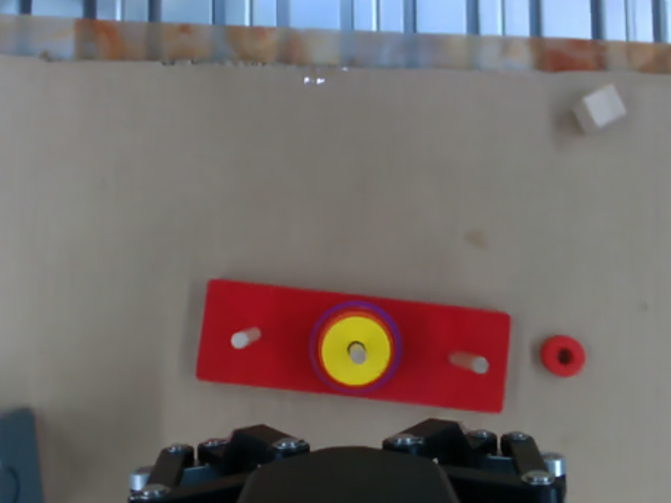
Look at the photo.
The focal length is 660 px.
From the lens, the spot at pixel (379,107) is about 15.8 inches away.
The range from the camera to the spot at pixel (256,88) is 15.8 inches.
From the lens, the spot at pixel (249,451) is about 6.0 inches away.
